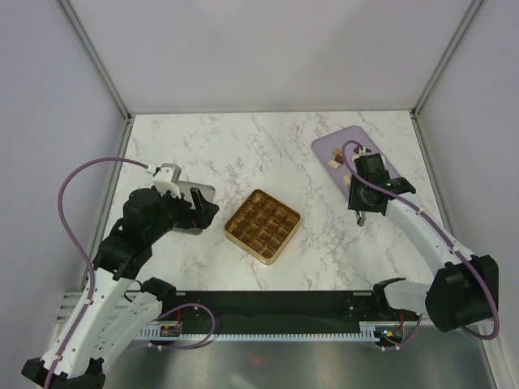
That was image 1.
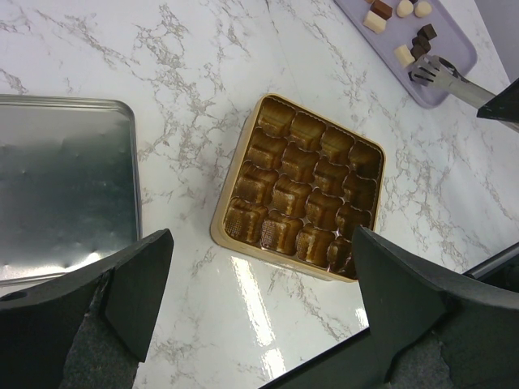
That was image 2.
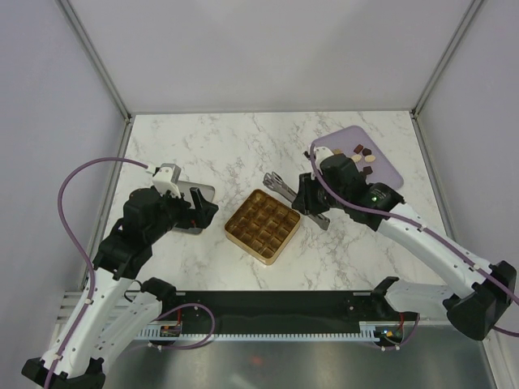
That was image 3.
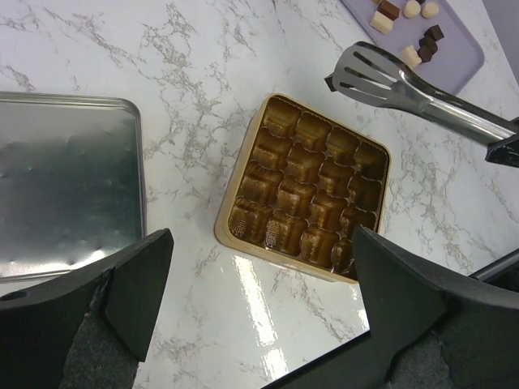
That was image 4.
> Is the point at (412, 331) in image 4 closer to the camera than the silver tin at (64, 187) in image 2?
Yes
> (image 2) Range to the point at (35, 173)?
About 0.315 metres
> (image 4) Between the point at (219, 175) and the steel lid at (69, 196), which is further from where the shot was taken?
The point at (219, 175)
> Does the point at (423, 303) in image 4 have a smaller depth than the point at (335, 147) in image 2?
Yes
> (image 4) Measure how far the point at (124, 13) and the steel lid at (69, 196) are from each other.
About 0.234 metres
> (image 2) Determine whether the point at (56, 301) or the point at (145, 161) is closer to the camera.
The point at (56, 301)
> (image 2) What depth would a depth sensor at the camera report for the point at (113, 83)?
About 0.364 metres
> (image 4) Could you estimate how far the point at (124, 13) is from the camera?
About 0.384 metres
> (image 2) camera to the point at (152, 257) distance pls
About 0.123 metres
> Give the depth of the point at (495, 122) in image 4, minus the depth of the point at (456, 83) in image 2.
-0.211 metres
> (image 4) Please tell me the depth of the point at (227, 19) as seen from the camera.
About 0.435 metres
